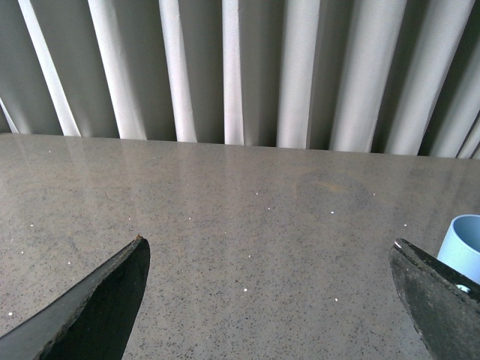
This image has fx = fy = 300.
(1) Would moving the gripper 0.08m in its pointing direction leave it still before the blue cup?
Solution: yes
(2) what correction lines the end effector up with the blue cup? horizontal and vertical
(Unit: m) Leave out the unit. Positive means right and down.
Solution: [+0.222, +0.149]
